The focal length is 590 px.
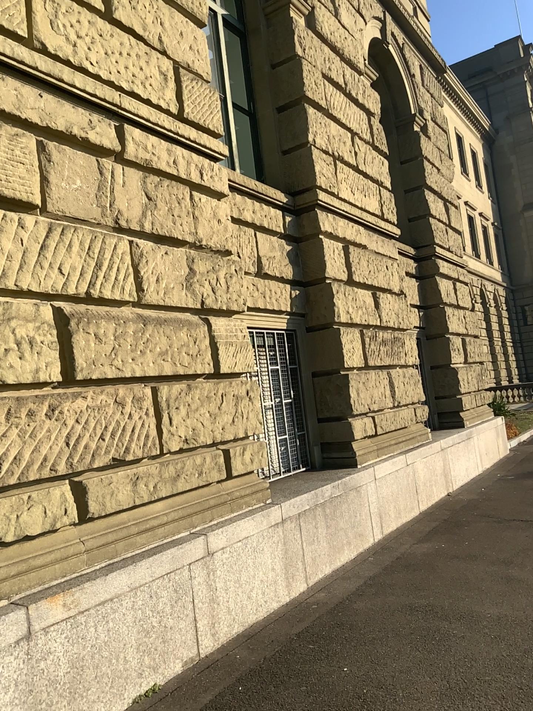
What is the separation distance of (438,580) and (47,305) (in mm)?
3370

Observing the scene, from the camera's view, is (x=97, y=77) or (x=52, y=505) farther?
(x=97, y=77)

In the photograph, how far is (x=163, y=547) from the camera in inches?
142

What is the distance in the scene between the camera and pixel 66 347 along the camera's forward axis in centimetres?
336

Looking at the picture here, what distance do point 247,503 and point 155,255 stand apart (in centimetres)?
196

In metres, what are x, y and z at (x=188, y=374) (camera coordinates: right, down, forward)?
(-0.54, 0.19, 4.18)

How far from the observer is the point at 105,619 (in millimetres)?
3109

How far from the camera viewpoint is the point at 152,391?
3.85 metres

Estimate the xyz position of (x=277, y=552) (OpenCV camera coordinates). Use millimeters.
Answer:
(93, 1549, 4465)

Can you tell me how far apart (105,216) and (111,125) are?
2.21 ft

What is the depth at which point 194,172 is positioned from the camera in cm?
476

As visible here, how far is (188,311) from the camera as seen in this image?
432 cm

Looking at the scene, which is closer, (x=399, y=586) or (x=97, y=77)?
(x=97, y=77)

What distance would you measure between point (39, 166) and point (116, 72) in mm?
1107

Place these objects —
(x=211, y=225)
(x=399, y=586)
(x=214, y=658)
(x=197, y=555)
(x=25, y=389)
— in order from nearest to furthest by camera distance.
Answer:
(x=25, y=389) → (x=214, y=658) → (x=197, y=555) → (x=399, y=586) → (x=211, y=225)

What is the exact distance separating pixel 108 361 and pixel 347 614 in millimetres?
2355

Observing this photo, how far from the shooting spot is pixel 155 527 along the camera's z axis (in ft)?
12.2

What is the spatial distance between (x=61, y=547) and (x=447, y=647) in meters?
2.28

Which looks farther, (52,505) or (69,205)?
(69,205)

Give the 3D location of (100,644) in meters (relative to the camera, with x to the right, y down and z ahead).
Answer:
(-0.85, 1.53, 3.04)

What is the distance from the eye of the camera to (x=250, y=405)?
4781 millimetres

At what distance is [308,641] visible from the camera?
12.1 ft

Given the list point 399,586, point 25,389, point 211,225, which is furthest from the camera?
point 211,225
